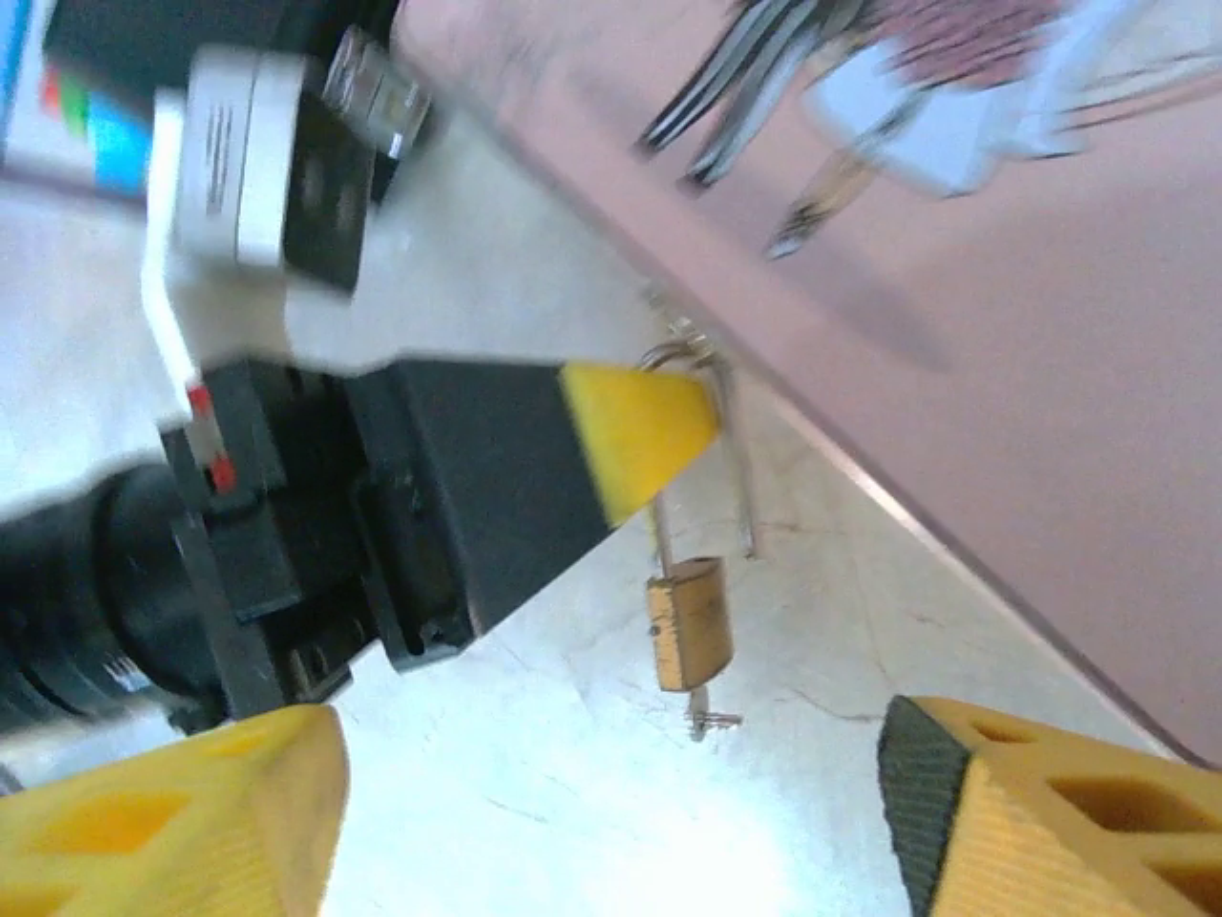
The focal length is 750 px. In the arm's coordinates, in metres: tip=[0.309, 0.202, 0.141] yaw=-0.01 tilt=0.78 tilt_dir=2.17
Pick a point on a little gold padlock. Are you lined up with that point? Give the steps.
Little gold padlock: pixel (688, 621)
Going straight down, the gripper lands at: (848, 649)
Gap right in the picture: about -0.023 m
Gap up in the picture: about 0.011 m
Picture right, in the arm's axes = (cos(yaw), sin(yaw)) = (cos(-0.01), sin(-0.01)) = (1.000, -0.010)
Picture up, in the arm's axes = (-sin(yaw), cos(yaw)) = (0.010, 1.000)
Move = gap right * picture right + gap up * picture up = -0.023 * (1.000, -0.010) + 0.011 * (0.010, 1.000) = (-0.023, 0.011) m
New position = tip + move = (0.309, 0.202) + (-0.023, 0.011) = (0.286, 0.213) m
Distance to move = sqrt((-0.023)^2 + 0.011^2) = 0.025 m
Lined up (within 0.02 m)? 0.025 >= 0.02, so no
